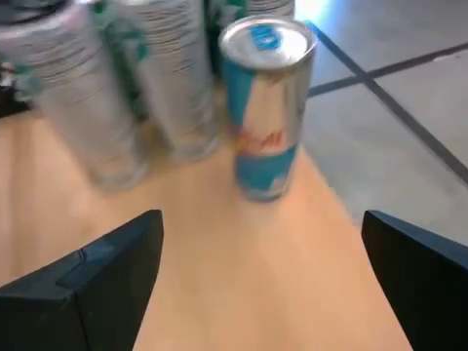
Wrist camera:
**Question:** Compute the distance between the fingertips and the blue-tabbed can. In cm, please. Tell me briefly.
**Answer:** Looks like 11.4 cm.

